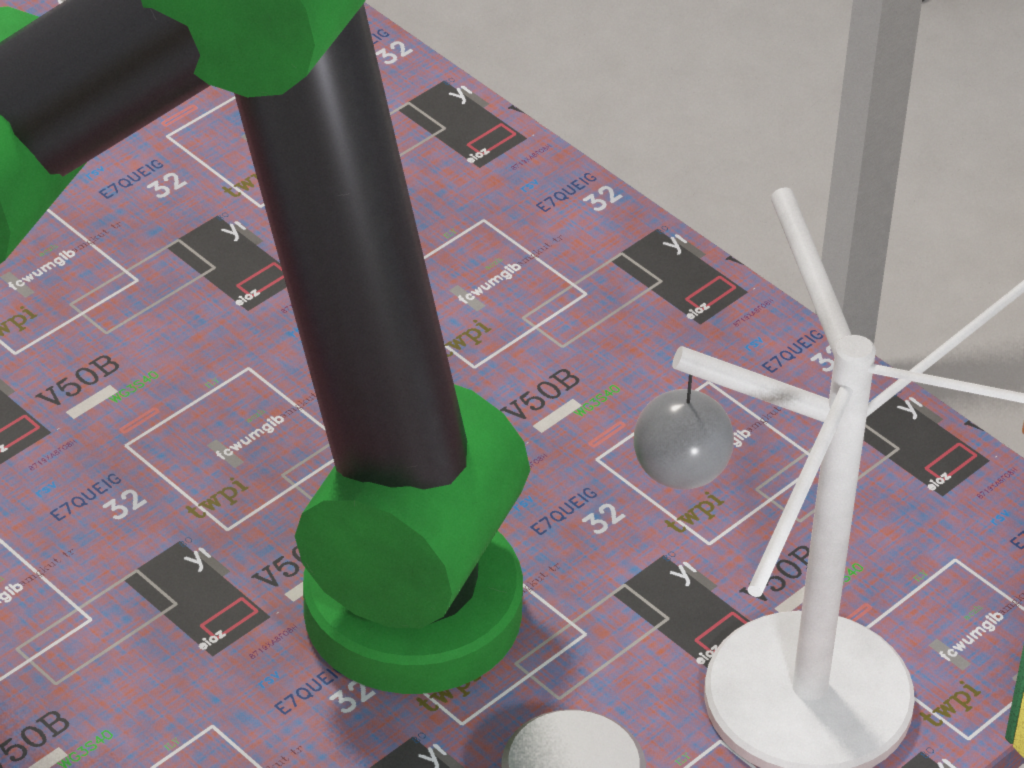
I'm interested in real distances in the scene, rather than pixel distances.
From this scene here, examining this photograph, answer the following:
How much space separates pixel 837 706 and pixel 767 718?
0.145ft

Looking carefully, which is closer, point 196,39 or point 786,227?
point 196,39

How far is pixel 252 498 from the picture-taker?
2.200 metres

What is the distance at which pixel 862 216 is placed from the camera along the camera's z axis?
132.66 inches

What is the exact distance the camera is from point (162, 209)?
94.17 inches

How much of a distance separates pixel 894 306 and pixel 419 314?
178.1 centimetres

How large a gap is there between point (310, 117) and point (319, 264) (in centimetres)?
10.1

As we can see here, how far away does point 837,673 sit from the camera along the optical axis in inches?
82.30

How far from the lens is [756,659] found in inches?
82.54

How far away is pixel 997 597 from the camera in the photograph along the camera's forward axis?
215.6 cm

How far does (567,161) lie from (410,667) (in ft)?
1.664

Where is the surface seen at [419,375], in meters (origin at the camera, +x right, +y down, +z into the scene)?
(-0.053, -0.005, 1.961)

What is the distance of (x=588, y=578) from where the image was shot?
2.159 meters

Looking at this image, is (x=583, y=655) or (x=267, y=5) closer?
(x=267, y=5)

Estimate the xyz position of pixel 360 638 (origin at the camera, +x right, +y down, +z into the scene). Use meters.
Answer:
(-0.092, 0.154, 2.073)

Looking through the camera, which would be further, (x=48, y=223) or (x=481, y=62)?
(x=481, y=62)

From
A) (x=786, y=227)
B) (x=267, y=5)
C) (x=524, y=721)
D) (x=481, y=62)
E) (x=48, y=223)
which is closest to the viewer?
(x=267, y=5)

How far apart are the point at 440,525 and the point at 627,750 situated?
173 mm

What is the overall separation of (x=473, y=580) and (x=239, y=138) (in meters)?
0.493

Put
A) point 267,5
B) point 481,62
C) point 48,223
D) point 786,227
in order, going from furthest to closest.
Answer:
point 481,62 > point 48,223 > point 786,227 > point 267,5

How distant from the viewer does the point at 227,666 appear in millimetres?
2100

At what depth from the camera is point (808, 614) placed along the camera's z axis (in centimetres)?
202.4

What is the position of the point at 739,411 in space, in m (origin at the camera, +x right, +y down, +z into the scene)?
(0.150, 0.018, 2.266)
